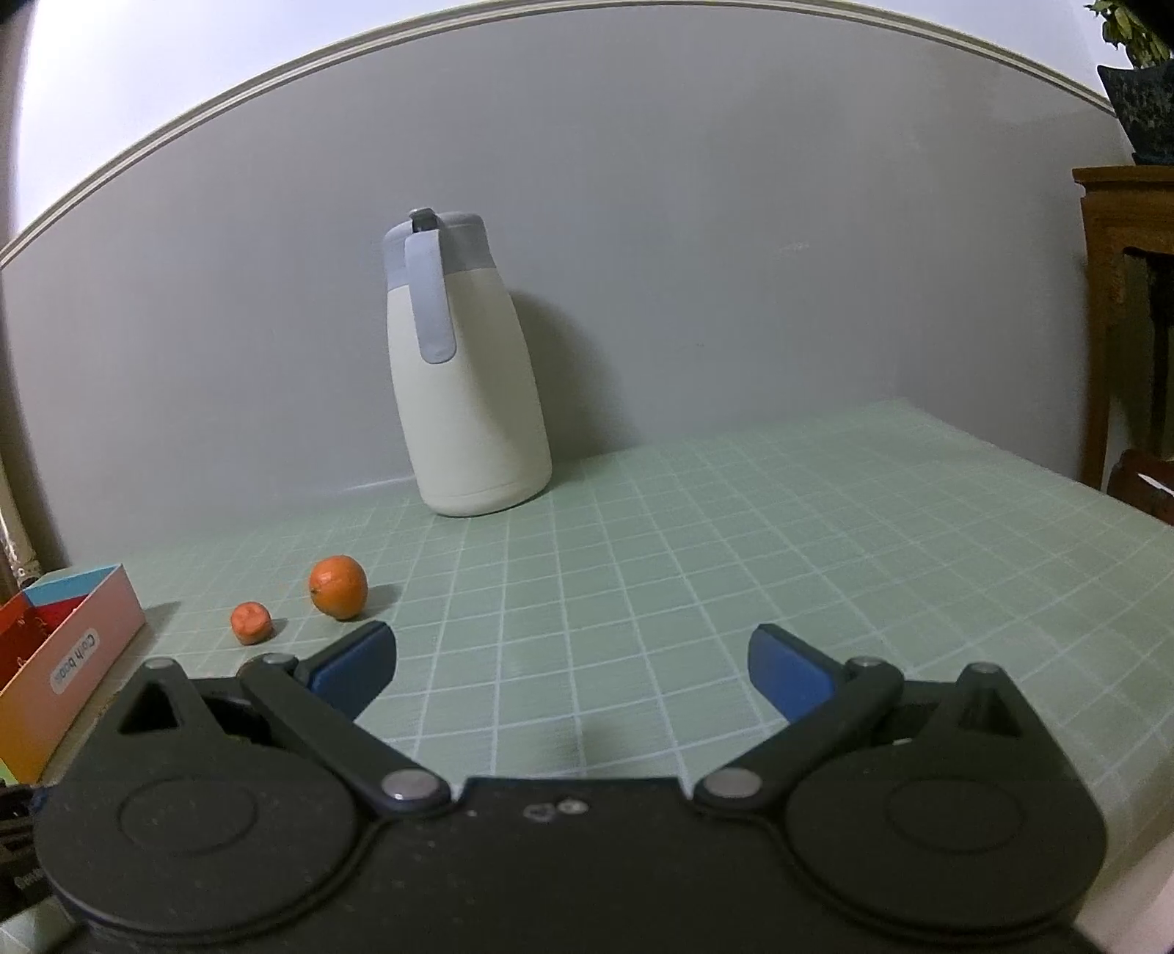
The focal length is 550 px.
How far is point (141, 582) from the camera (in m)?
0.474
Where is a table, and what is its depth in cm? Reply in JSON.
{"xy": [734, 529], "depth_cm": 36.9}
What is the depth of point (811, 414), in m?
0.598
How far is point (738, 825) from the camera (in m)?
0.049
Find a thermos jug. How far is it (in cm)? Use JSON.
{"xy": [470, 382], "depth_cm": 43.7}
